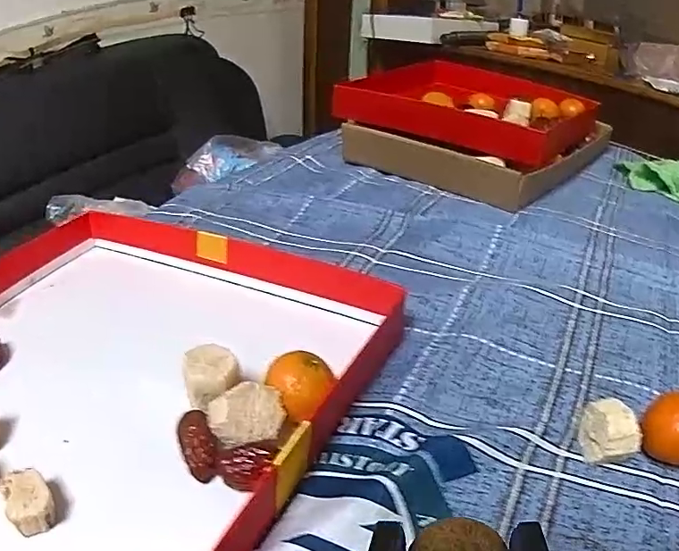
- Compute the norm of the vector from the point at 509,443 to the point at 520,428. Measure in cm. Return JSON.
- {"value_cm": 1.3}
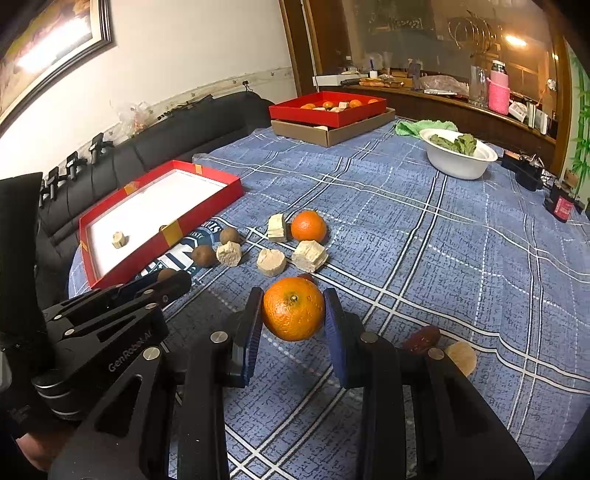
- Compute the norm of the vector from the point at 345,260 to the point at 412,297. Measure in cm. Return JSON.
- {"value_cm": 7.1}
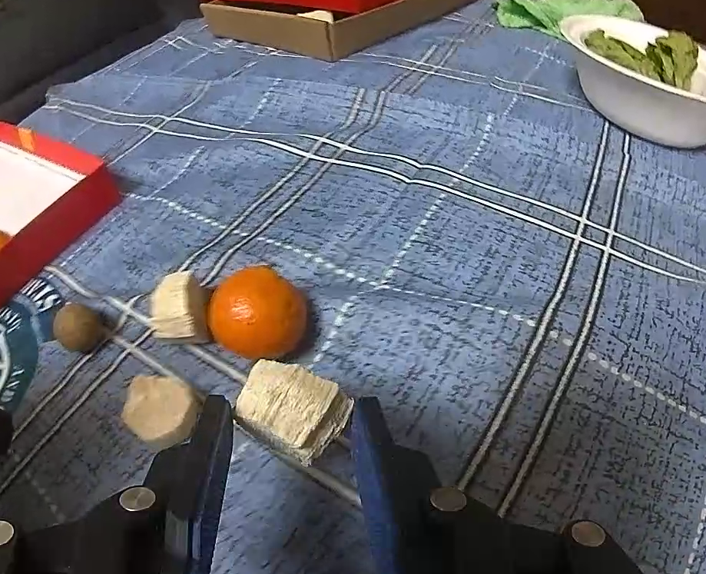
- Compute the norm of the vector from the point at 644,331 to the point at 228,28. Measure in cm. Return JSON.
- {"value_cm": 46.8}
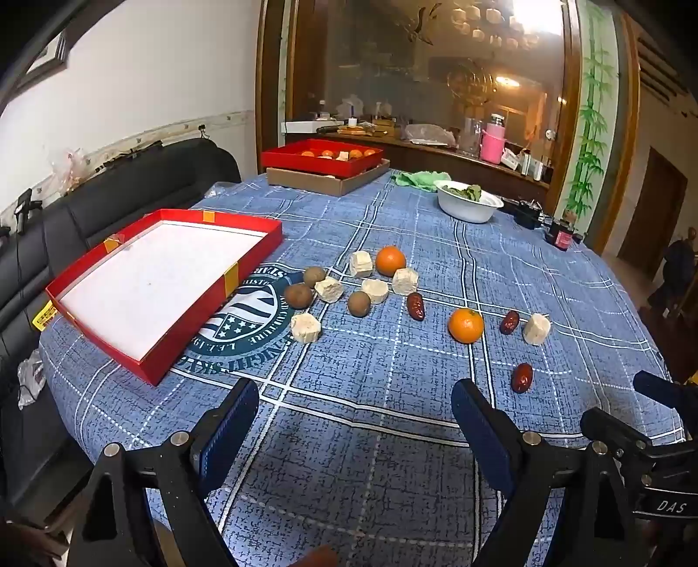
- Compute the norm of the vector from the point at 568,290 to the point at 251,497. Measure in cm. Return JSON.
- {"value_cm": 46.6}
